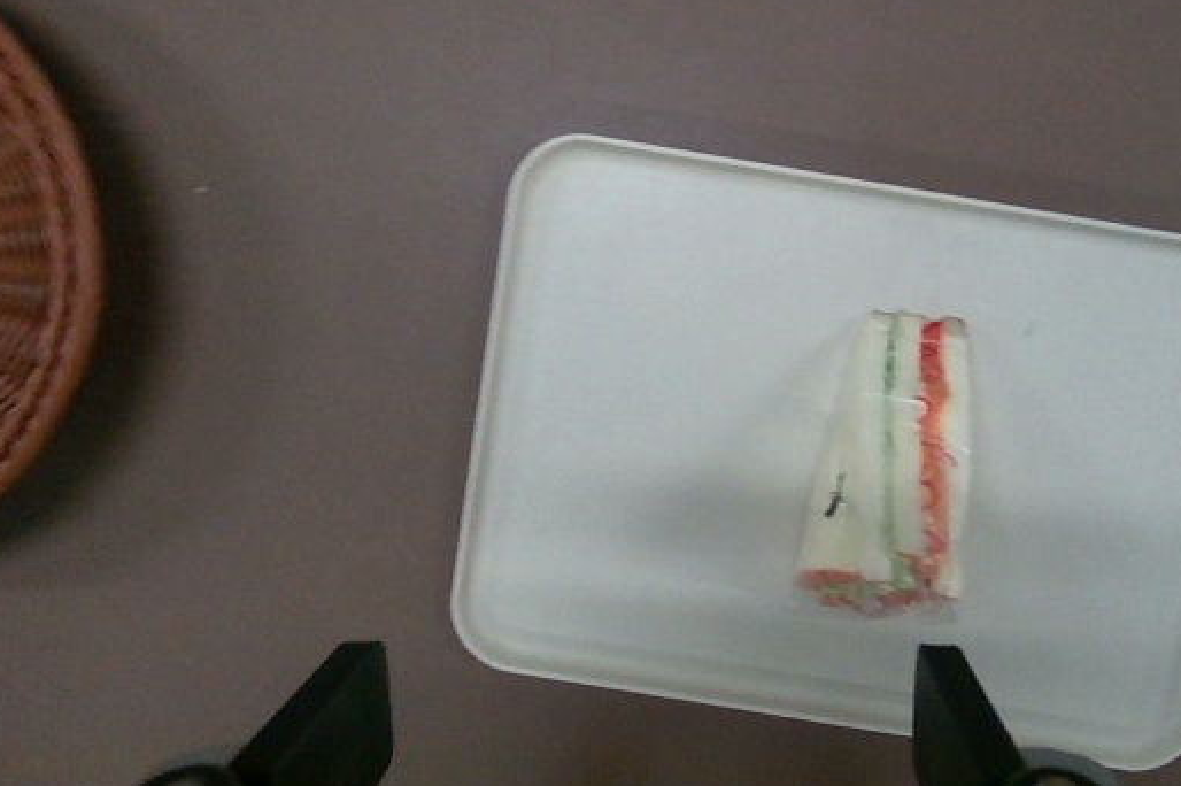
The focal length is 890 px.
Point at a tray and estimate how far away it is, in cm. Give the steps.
Pixel: (681, 290)
Edge pixels: (823, 719), (909, 191)
Span in pixels = √((909 − 823)² + (719 − 191)²) = 535 px
Physical span ≈ 26.4 cm
Distance from the camera = focal length × physical span / span in pixels = 890 × 26.4 / 535 = 43.9 cm
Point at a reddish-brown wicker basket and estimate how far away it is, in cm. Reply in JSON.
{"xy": [42, 237], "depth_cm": 41.6}
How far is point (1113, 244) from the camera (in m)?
0.428
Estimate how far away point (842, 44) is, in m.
0.423
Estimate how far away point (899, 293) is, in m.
0.431
